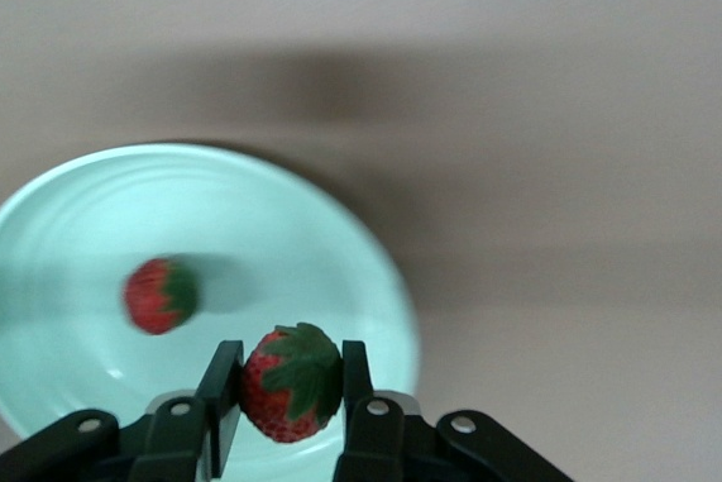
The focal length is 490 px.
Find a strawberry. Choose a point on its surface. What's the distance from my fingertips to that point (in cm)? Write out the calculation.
Where the fingertips would meet: pixel (290, 369), depth ~ 16.4 cm
Strawberry: pixel (290, 383), depth ~ 13.5 cm
Forward = object depth - fingertip depth = 13.5 - 16.4 = -2.9 cm
Right of the fingertips ~ 0.2 cm
Down from the fingertips ~ -0.7 cm
Total distance = sqrt(forward**2 + right**2 + down**2) = sqrt((-2.9)**2 + 0.2**2 + (-0.7)**2) = 3.0 cm
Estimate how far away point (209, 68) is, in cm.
19.6
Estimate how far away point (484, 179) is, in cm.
20.8
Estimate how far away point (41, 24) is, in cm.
19.3
